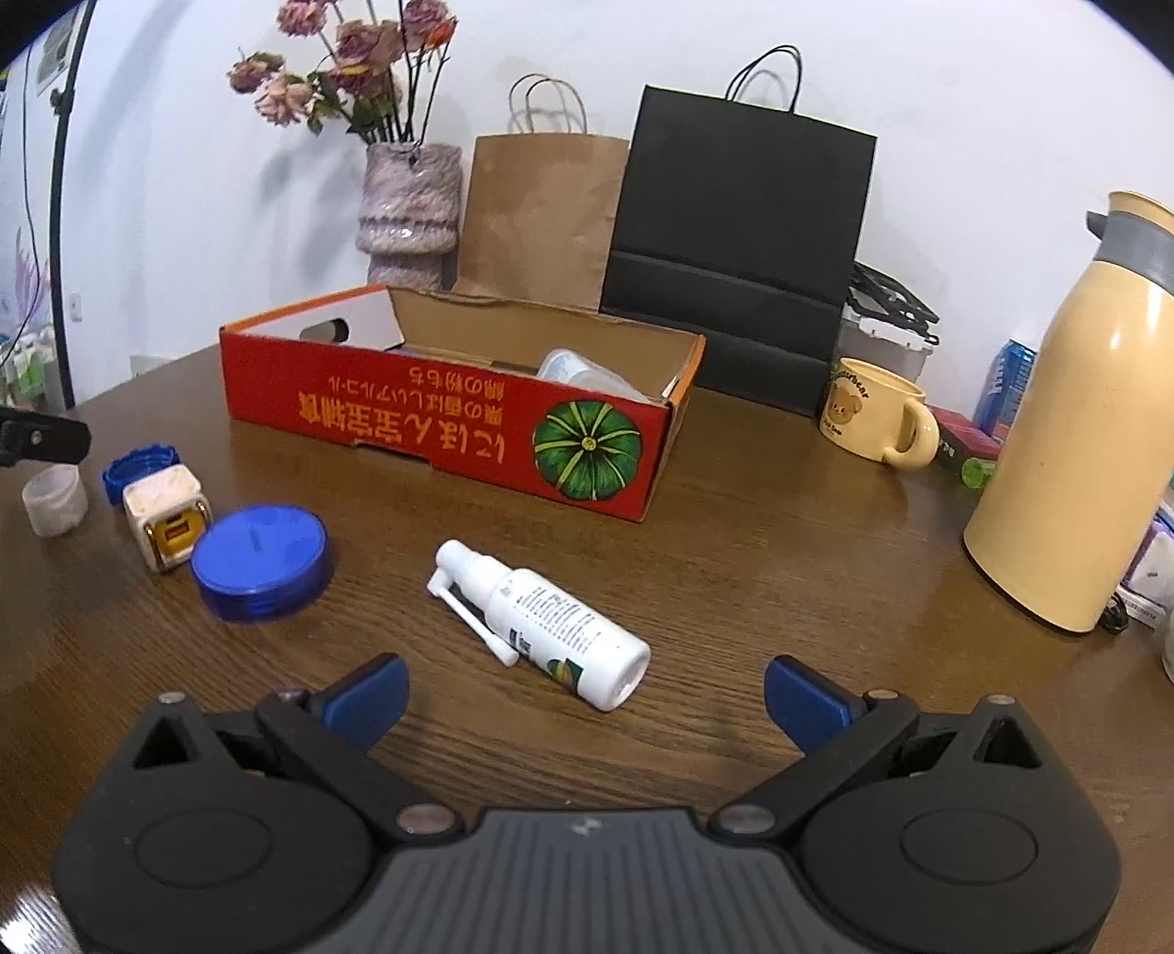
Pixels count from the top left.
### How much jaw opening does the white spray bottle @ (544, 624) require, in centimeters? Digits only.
3.6

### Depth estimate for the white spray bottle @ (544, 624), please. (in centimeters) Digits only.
19.1

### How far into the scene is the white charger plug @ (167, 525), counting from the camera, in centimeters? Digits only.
19.9

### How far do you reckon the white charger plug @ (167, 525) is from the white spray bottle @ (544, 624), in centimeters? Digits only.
18.5

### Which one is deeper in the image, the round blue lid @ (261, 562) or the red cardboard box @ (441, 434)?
red cardboard box

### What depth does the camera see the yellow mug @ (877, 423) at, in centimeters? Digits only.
46.0

